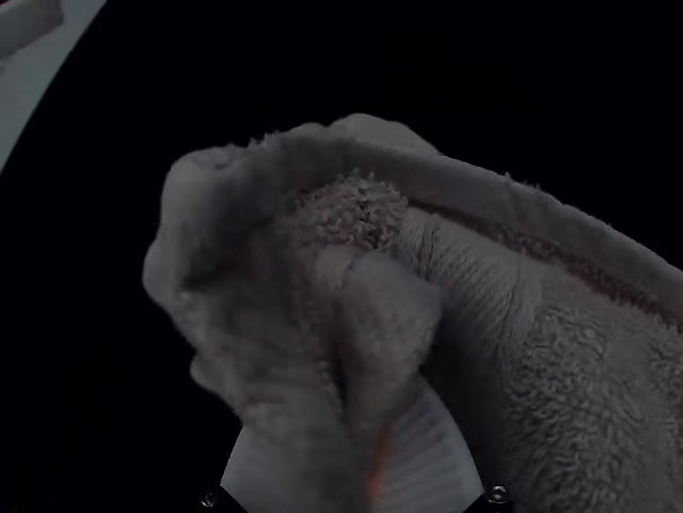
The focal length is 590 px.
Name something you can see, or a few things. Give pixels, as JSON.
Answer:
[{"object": "towel", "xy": [575, 374]}]

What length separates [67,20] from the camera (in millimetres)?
422

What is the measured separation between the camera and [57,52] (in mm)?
422
